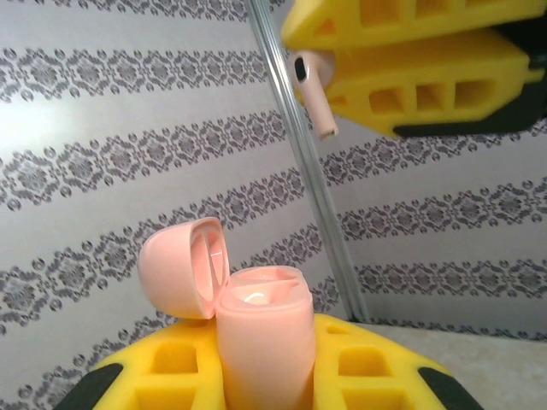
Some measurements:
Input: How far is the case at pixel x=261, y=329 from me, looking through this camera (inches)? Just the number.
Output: 2.3
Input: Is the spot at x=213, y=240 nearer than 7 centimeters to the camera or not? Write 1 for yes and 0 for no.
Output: 0
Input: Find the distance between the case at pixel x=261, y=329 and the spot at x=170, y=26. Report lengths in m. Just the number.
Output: 0.671
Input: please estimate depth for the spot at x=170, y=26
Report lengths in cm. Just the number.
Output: 60.4
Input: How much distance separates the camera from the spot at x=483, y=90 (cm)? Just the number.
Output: 9.5
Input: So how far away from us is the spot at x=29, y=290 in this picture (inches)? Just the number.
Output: 16.0
